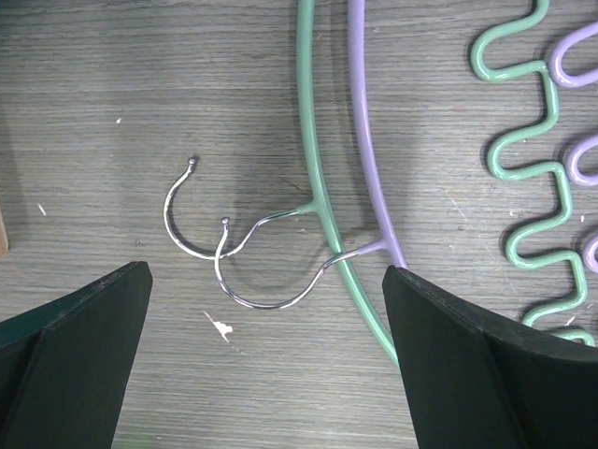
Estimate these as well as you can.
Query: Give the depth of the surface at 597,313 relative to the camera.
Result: 0.223m
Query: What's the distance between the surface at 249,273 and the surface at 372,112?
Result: 0.106m
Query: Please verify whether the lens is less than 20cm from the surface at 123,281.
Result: Yes
